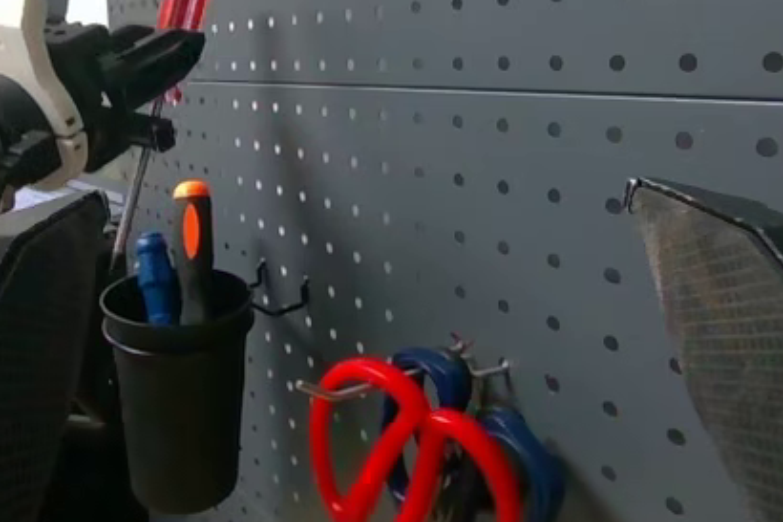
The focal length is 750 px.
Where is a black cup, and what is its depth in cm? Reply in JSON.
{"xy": [172, 406], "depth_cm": 40.8}
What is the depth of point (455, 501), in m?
0.294
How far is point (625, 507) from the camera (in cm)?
25.8
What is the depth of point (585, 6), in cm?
24.9
